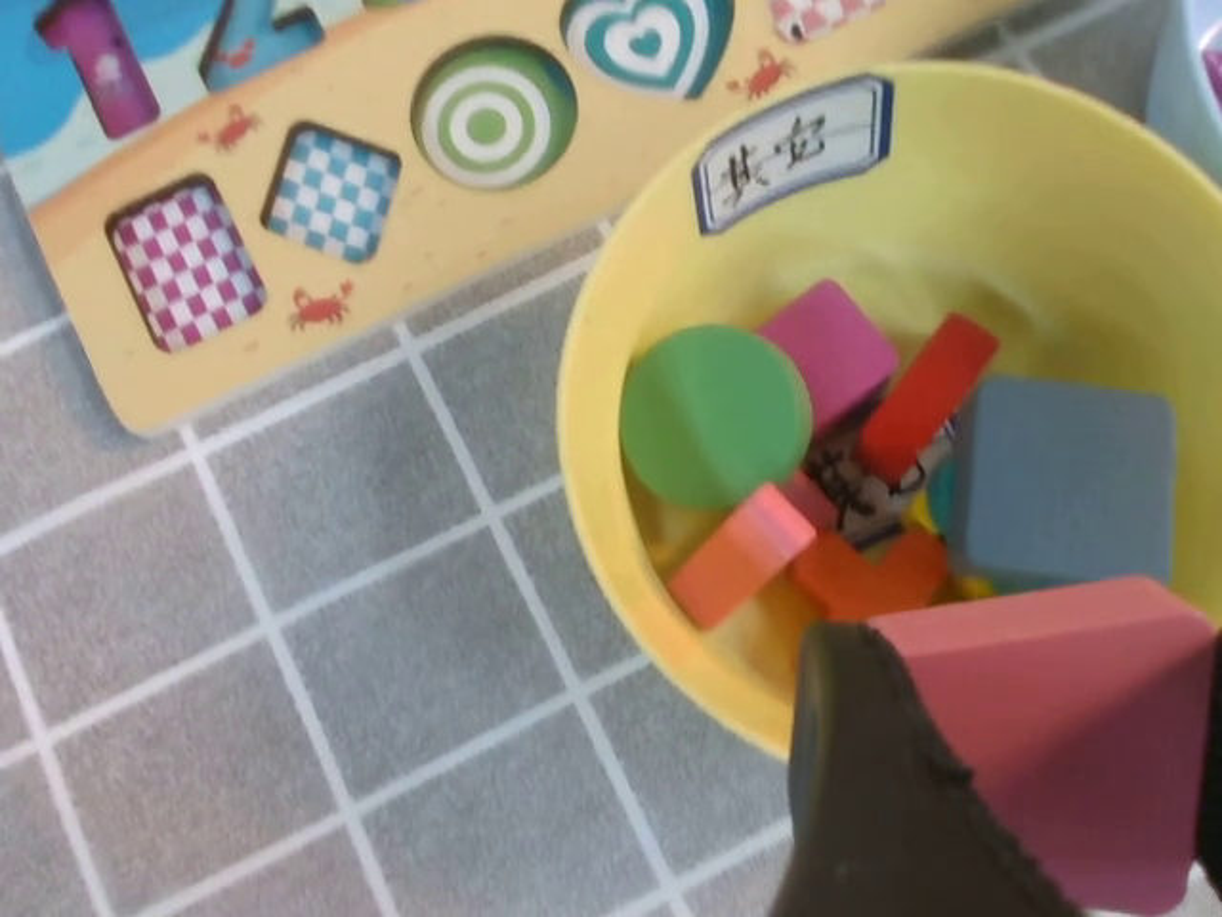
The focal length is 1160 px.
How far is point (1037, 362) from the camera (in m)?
0.222
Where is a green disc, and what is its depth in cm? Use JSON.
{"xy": [715, 415], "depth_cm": 20.0}
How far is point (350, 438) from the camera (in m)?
0.229
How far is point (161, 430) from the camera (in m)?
0.229
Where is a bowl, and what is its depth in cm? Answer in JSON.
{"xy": [982, 191], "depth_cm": 21.0}
